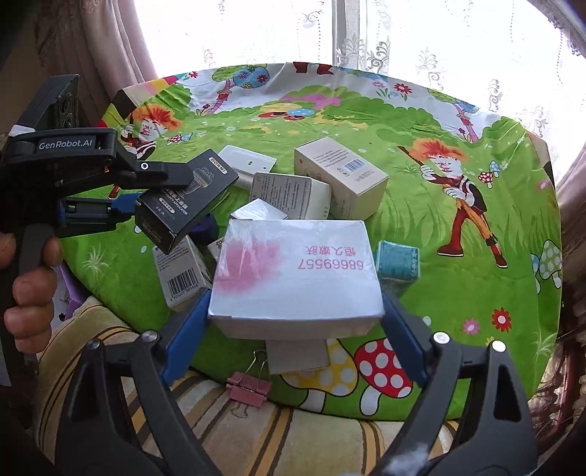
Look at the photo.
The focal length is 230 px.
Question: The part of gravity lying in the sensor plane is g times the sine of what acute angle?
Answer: Around 34°.

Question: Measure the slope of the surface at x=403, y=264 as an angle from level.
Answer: Around 2°.

